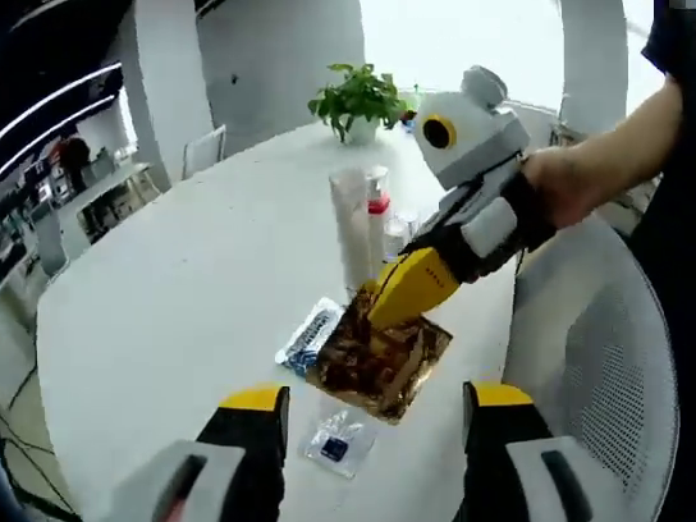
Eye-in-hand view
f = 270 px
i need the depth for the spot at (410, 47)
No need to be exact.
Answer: 181 cm
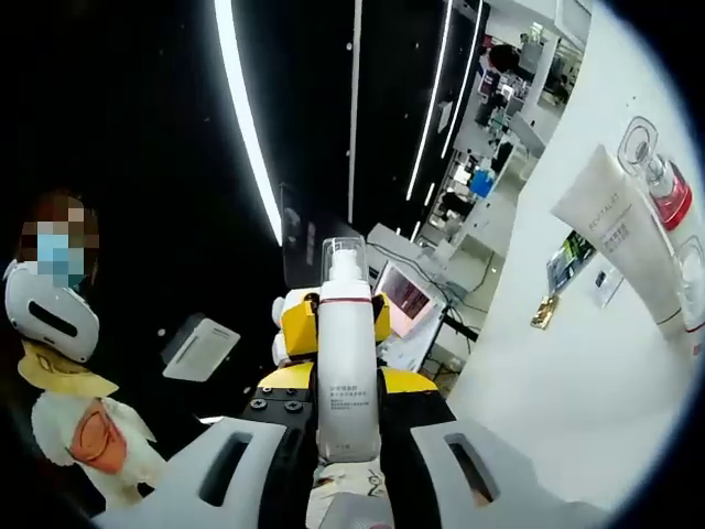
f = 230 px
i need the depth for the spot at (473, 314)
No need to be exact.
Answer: 293 cm
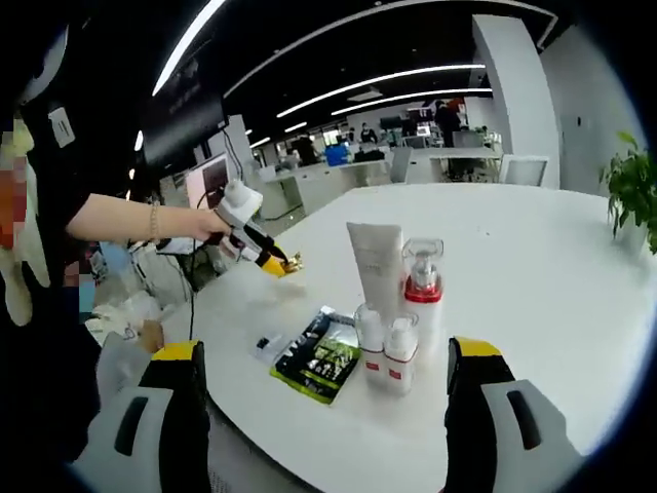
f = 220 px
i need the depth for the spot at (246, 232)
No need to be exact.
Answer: 43 cm
